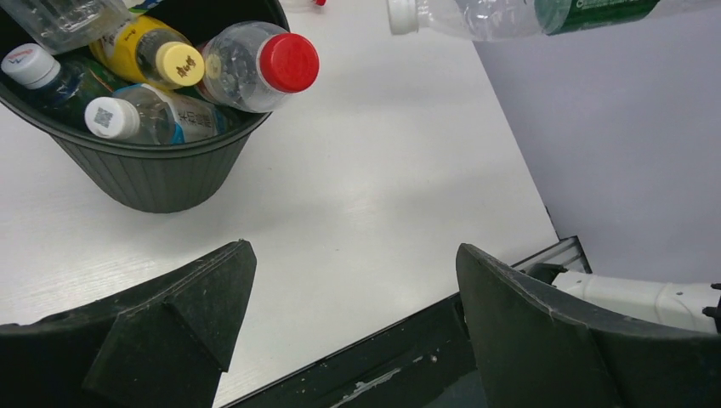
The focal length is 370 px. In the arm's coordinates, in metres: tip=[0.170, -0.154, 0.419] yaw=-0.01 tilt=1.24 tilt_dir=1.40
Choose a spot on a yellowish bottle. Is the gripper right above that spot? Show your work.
Yellowish bottle: at (146, 53)
Spot straight below the gripper: (236, 303)
Gap right in the picture ≈ -0.114 m
Gap up in the picture ≈ 0.162 m
Picture right, in the arm's axes = (cos(yaw), sin(yaw)) = (cos(-0.01), sin(-0.01)) = (1.000, -0.010)
Picture up, in the arm's axes = (-sin(yaw), cos(yaw)) = (0.010, 1.000)
Move = gap right × picture right + gap up × picture up = -0.114 × (1.000, -0.010) + 0.162 × (0.010, 1.000) = (-0.112, 0.163) m
Goal = tip + move = (0.170, -0.154) + (-0.112, 0.163) = (0.058, 0.009) m
Length of the move = √((-0.112)² + 0.163²) = 0.198 m
Lined up (within 0.02 m)? 0.198 ≥ 0.02, so no
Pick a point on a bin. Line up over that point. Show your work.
Bin: at (158, 178)
Spot straight below the gripper: (236, 303)
Gap right in the picture ≈ -0.102 m
Gap up in the picture ≈ 0.101 m
Picture right, in the arm's axes = (cos(yaw), sin(yaw)) = (cos(-0.01), sin(-0.01)) = (1.000, -0.010)
Picture up, in the arm's axes = (-sin(yaw), cos(yaw)) = (0.010, 1.000)
Move = gap right × picture right + gap up × picture up = -0.102 × (1.000, -0.010) + 0.101 × (0.010, 1.000) = (-0.101, 0.102) m
Goal = tip + move = (0.170, -0.154) + (-0.101, 0.102) = (0.069, -0.052) m
Length of the move = √((-0.101)² + 0.102²) = 0.144 m
Lined up before the move (within 0.02 m)? 0.144 ≥ 0.02, so no
